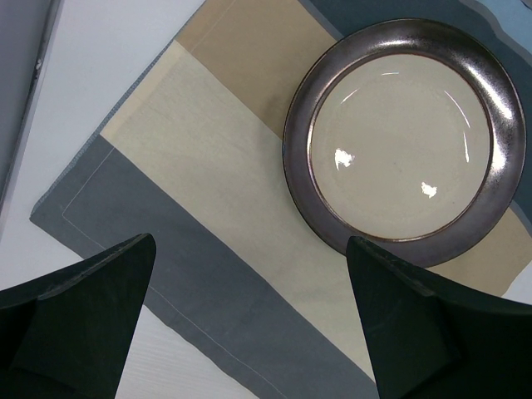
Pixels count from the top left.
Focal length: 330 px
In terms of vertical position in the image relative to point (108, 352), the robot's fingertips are further up.
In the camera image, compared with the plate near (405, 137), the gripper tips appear lower.
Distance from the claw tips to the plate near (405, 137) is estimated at 22 centimetres.
